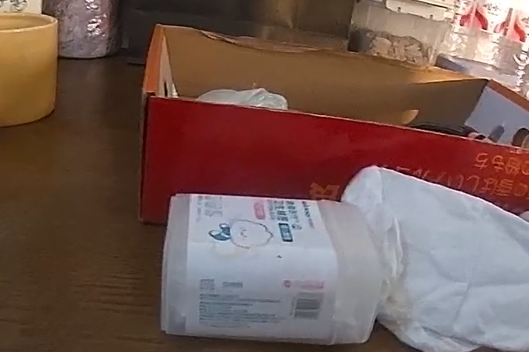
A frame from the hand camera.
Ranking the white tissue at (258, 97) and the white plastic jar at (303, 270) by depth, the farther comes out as the white tissue.
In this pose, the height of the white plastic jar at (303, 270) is 5 cm.
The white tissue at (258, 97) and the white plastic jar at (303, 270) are 16 cm apart.
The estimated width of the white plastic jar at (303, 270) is 8 cm.
